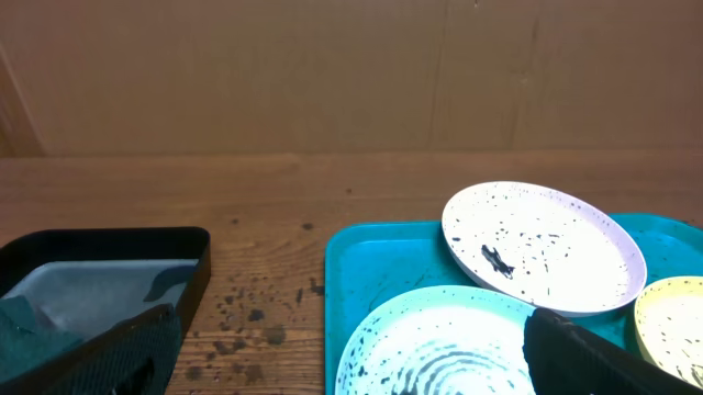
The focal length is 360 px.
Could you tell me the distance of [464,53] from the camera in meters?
0.554

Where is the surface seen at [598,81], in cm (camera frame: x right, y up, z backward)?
(40.5, 19.3, -58.2)

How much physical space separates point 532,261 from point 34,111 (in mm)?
755

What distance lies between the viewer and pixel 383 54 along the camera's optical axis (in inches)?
21.66

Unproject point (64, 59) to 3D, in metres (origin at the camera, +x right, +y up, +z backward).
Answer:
(-0.437, 0.211, -0.536)

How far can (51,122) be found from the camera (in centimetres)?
58.2

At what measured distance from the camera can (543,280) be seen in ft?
1.082

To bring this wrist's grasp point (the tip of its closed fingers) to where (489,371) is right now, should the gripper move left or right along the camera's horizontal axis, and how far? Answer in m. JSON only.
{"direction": "right", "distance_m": 0.100}

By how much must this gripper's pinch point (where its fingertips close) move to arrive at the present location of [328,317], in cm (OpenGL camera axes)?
(-1.8, -6.2, -19.2)

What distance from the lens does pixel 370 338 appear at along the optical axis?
0.272m

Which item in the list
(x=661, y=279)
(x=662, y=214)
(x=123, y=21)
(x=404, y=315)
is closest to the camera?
(x=404, y=315)

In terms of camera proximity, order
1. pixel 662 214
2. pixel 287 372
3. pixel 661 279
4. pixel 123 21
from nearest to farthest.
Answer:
pixel 287 372
pixel 661 279
pixel 662 214
pixel 123 21

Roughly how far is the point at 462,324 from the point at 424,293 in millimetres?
38

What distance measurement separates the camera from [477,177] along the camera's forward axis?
53.6cm

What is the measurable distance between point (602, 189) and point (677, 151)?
0.822 feet

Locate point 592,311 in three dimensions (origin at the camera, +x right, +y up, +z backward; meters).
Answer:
(0.192, -0.090, -0.282)

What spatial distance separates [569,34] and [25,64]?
0.833m

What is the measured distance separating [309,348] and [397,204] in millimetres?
238

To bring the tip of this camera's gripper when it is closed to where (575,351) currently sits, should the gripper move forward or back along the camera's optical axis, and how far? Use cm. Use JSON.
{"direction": "back", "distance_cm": 2.2}

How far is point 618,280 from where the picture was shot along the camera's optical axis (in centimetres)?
32.0

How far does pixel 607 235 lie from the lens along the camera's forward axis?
14.29 inches

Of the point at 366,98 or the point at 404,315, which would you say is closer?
the point at 404,315

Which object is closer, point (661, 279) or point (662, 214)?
point (661, 279)

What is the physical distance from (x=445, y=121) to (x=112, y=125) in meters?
0.557

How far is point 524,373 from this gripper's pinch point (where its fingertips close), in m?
0.222

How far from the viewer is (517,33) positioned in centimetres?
54.3
